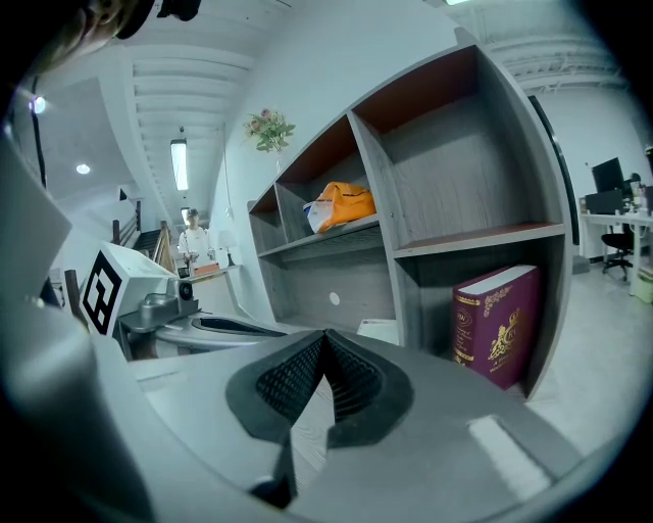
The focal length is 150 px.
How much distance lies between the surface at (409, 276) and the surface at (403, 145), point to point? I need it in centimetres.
29.4 cm
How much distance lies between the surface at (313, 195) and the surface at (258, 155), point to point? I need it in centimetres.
65.6 cm
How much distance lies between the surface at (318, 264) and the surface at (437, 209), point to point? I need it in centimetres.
42.1 cm
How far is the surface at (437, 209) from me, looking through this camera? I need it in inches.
10.9 in
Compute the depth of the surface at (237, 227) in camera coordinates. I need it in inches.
54.6 in
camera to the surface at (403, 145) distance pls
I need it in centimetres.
28.6 cm
